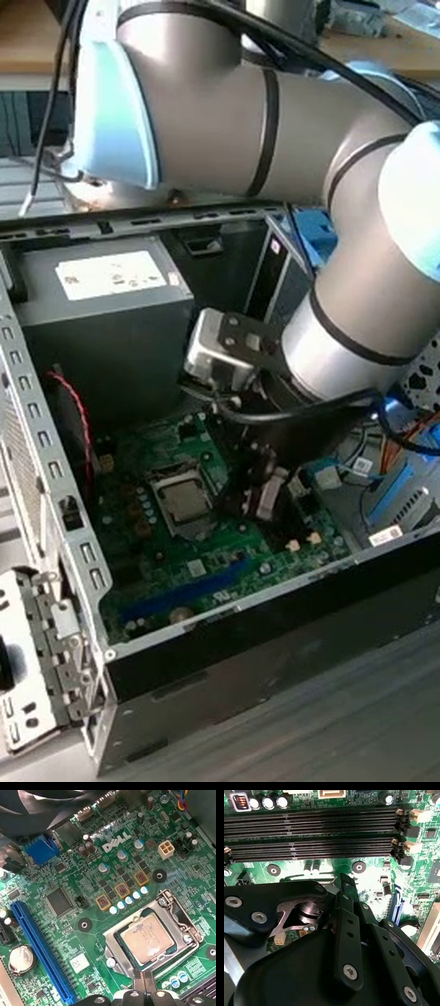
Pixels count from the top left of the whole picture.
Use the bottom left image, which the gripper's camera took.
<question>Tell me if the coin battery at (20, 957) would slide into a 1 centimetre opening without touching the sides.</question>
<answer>No</answer>
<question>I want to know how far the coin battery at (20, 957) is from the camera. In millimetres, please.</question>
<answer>The range from the camera to the coin battery at (20, 957) is 169 millimetres.</answer>
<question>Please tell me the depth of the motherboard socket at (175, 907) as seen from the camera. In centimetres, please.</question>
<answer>In camera coordinates, the motherboard socket at (175, 907) has a depth of 17.3 centimetres.</answer>
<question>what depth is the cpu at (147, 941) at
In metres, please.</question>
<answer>In this image, the depth of the cpu at (147, 941) is roughly 0.165 metres.</answer>
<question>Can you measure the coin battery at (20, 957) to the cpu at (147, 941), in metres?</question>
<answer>The straight-line distance between the coin battery at (20, 957) and the cpu at (147, 941) is 0.103 metres.</answer>
